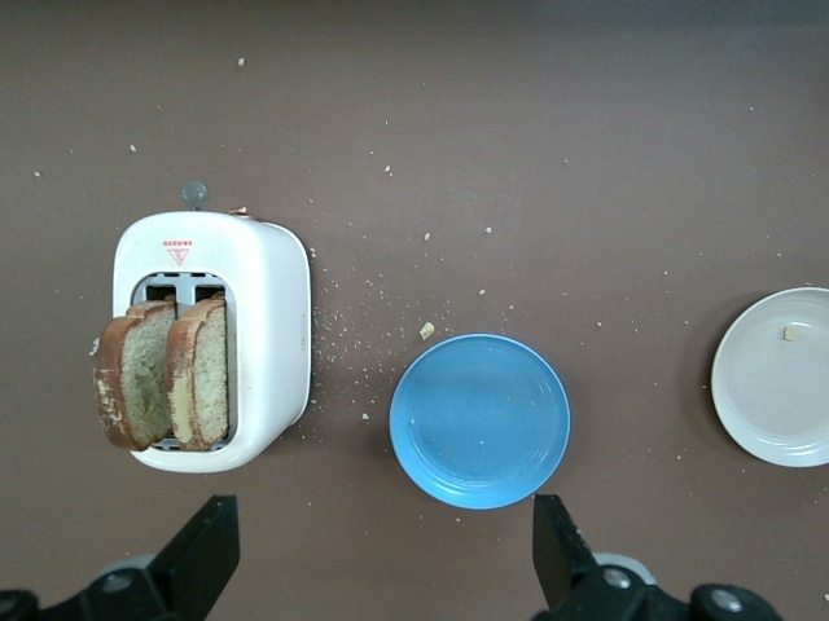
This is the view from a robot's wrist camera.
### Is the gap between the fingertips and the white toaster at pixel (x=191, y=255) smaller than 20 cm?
no

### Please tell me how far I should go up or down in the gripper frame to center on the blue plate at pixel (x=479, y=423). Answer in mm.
It's 95 mm down.

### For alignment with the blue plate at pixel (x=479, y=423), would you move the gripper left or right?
Right, no doubt.

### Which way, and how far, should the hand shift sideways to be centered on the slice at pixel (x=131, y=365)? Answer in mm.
Should be 194 mm left.

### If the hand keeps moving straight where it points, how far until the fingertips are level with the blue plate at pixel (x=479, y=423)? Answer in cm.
About 39.7 cm, forward only.

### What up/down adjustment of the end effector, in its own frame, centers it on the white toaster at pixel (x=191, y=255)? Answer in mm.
Shift 90 mm up.

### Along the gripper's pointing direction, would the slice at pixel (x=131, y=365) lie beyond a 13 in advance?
no

